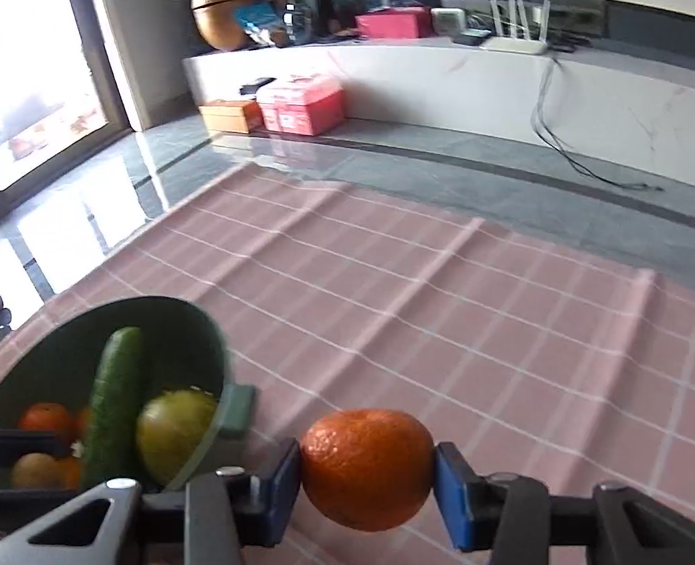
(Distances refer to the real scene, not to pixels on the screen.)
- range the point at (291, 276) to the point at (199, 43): 224.7 cm
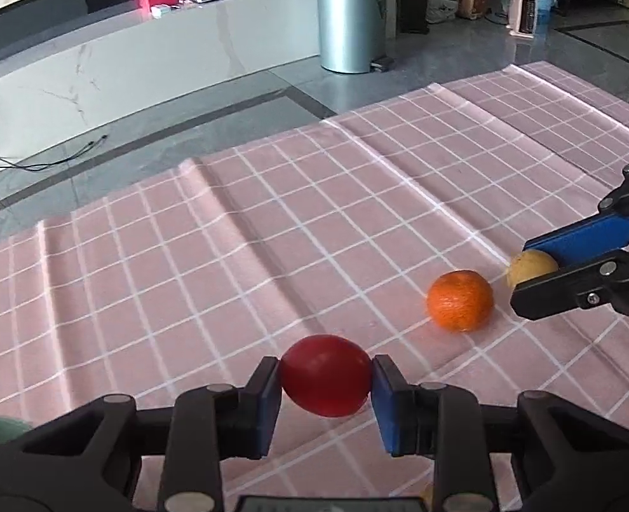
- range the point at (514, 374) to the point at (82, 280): 35.5 cm
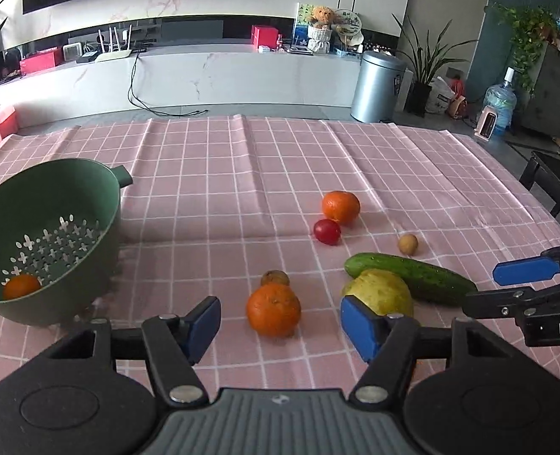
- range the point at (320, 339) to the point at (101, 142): 48.7 cm
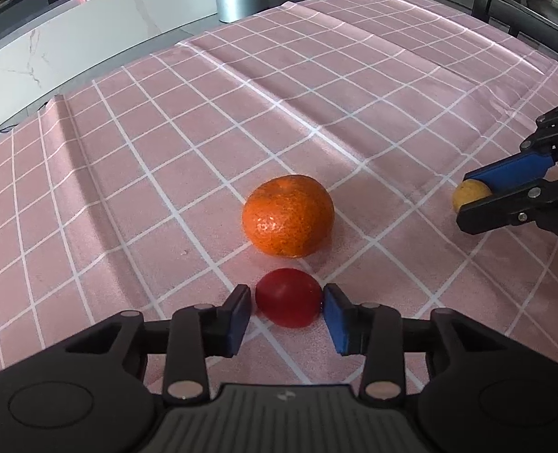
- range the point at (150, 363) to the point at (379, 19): 46.3 cm
